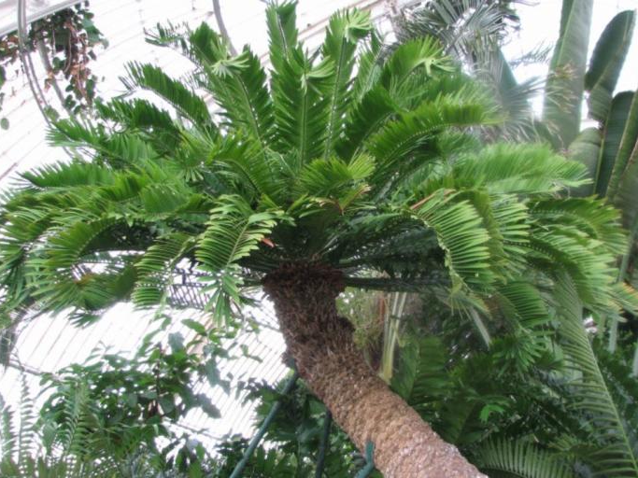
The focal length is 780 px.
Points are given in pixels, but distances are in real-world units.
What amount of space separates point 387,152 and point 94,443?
2.33 metres

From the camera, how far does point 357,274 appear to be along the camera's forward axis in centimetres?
563

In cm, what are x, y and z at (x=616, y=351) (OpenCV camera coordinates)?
(231, 87, 607)

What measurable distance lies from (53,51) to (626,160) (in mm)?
5408

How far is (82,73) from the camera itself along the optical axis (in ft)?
23.2

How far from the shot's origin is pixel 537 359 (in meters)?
4.81

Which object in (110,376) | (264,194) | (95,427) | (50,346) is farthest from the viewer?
(50,346)

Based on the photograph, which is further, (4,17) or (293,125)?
(4,17)

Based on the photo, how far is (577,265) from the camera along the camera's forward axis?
13.0 feet

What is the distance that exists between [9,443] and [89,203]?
51.2 inches

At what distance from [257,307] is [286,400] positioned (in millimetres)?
838

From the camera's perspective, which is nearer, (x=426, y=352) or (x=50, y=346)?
(x=426, y=352)

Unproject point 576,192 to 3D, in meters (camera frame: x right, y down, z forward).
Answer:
(2.47, -0.44, 7.49)

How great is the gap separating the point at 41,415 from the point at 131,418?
2.07 ft

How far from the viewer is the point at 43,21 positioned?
292 inches

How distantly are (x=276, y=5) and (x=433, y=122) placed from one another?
4.51 ft

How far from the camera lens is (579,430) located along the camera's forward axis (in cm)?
490

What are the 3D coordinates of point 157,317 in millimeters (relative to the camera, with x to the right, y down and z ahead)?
(-688, 336, 3339)

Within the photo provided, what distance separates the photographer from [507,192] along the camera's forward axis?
407cm

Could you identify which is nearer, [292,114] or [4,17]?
[292,114]

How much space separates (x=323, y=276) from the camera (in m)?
4.55

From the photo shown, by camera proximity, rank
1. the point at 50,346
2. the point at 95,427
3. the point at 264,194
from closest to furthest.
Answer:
the point at 264,194, the point at 95,427, the point at 50,346

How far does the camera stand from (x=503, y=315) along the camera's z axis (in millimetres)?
4515
